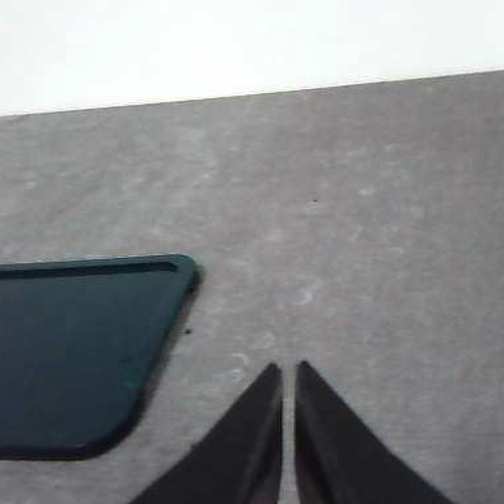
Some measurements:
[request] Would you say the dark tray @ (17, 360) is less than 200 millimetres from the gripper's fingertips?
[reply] no
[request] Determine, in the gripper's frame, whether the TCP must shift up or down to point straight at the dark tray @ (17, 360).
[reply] down
